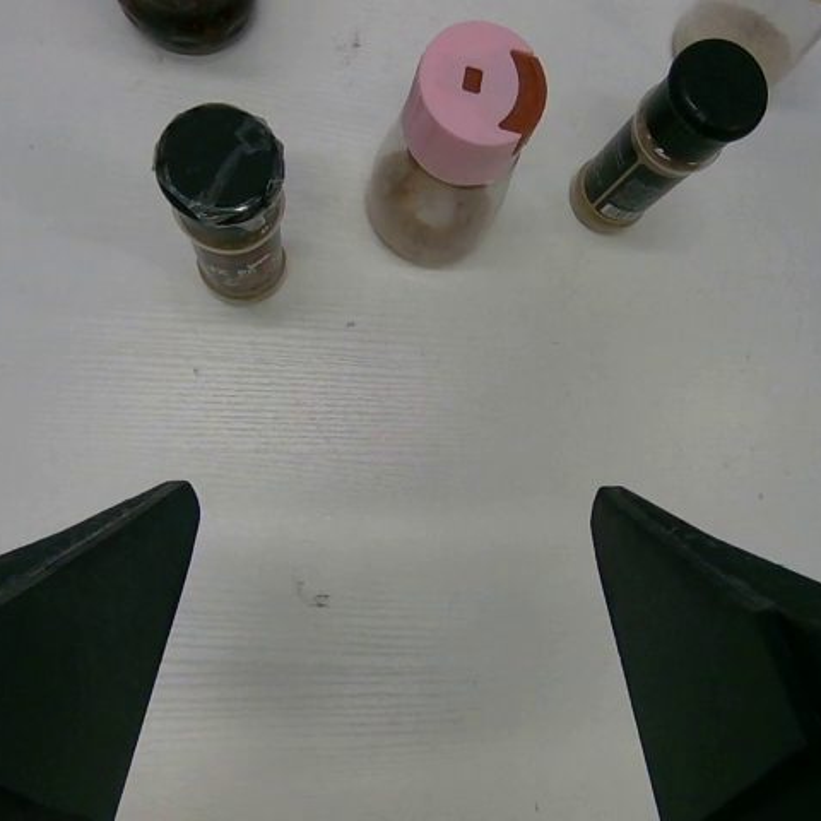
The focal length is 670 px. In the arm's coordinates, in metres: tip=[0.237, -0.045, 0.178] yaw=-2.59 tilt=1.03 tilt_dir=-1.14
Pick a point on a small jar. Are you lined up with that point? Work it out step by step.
Small jar: at (447, 161)
Going straight down, the gripper lands at: (339, 504)
Offset right in the image ≈ 0.030 m
Offset up in the image ≈ 0.121 m
Image right, in the arm's axes = (cos(yaw), sin(yaw)) = (cos(-2.59), sin(-2.59)) = (-0.852, -0.524)
Image up, in the arm's axes = (-sin(yaw), cos(yaw)) = (0.524, -0.852)
Move = offset right * image right + offset up * image up = 0.030 * (-0.852, -0.524) + 0.121 * (0.524, -0.852) = (0.038, -0.119) m
New position = tip + move = (0.237, -0.045) + (0.038, -0.119) = (0.275, -0.164) m
Distance to move = sqrt(0.038^2 + (-0.119)^2) = 0.125 m
Lined up (within 0.02 m)? 0.125 >= 0.02, so no
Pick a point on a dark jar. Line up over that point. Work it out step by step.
Dark jar: at (189, 26)
Going straight down, the gripper lands at: (339, 504)
Offset right in the image ≈ -0.072 m
Offset up in the image ≈ 0.212 m
Image right, in the arm's axes = (cos(yaw), sin(yaw)) = (cos(-2.59), sin(-2.59)) = (-0.852, -0.524)
Image up, in the arm's axes = (-sin(yaw), cos(yaw)) = (0.524, -0.852)
Move = offset right * image right + offset up * image up = -0.072 * (-0.852, -0.524) + 0.212 * (0.524, -0.852) = (0.172, -0.143) m
New position = tip + move = (0.237, -0.045) + (0.172, -0.143) = (0.409, -0.188) m
Distance to move = sqrt(0.172^2 + (-0.143)^2) = 0.224 m
Lined up to begin with (within 0.02 m)? 0.224 >= 0.02, so no
